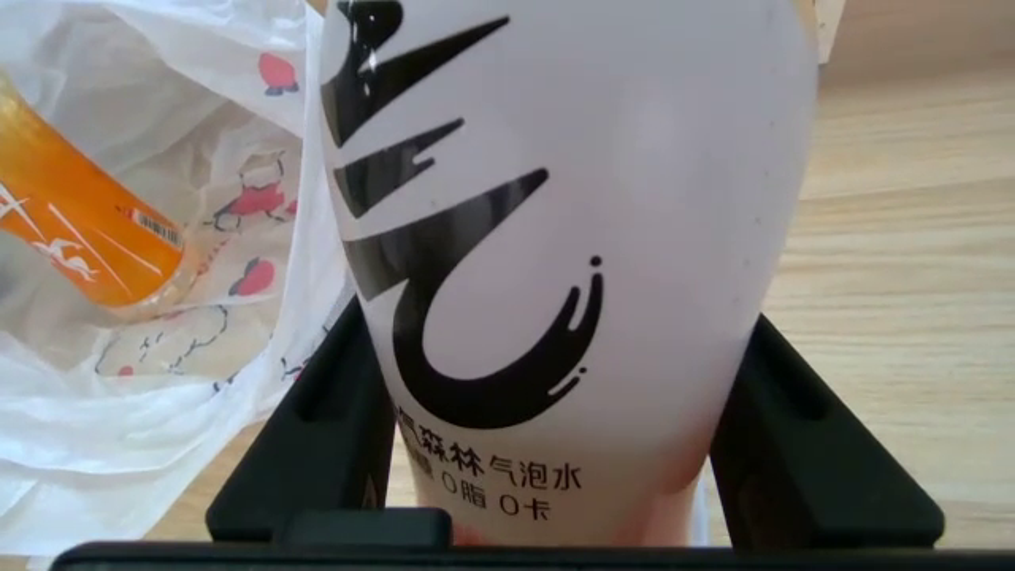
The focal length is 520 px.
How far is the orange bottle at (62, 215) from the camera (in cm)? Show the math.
True span ~ 5.6 cm
Edges: (34, 248), (102, 171)
Span in pixels = sqrt((102 - 34)**2 + (248 - 171)**2) = 103 px
Depth = focal length * true span / span in pixels = 520 * 5.6 / 103 = 28.3 cm
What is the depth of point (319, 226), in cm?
24.7
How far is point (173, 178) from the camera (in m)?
0.428
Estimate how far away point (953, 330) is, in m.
0.230
